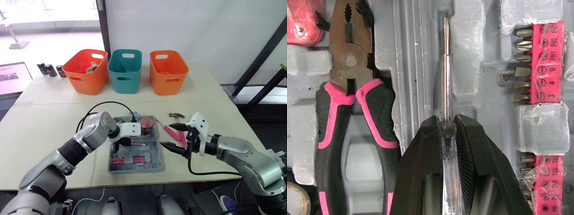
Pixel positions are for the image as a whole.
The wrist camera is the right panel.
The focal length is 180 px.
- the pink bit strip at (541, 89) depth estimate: 10.4 cm
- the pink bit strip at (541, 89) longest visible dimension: 4.5 cm
